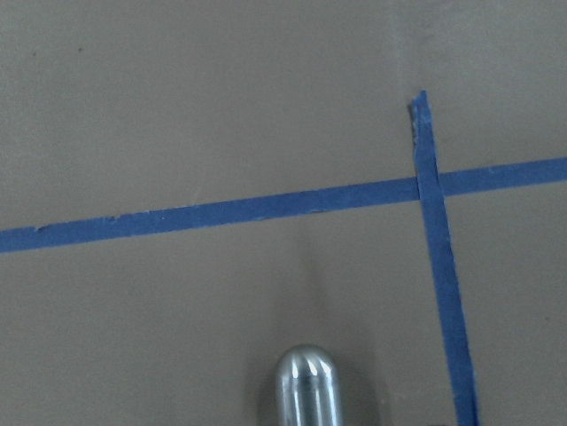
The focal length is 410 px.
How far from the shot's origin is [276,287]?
171 millimetres

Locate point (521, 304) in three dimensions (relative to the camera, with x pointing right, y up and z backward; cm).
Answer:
(9.6, -3.6, -16.7)

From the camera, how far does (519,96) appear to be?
0.176 metres

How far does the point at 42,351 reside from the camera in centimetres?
17.2

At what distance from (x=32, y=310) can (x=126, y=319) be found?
4.1cm

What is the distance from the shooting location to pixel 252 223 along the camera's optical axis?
174 mm

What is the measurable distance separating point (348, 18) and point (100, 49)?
112 millimetres

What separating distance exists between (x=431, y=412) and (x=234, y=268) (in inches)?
3.83

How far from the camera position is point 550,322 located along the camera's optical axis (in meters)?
0.166

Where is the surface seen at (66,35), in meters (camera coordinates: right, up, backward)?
(-0.099, 0.082, -0.187)

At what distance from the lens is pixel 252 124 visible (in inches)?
7.05

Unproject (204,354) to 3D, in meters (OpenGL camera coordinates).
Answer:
(-0.033, -0.057, -0.169)

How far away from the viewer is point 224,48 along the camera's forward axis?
18.3 cm

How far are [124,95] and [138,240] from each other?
6.5 cm

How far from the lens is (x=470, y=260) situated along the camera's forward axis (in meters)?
0.169

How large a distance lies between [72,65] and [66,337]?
11.9 cm

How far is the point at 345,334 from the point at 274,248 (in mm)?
45

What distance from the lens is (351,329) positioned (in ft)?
0.551
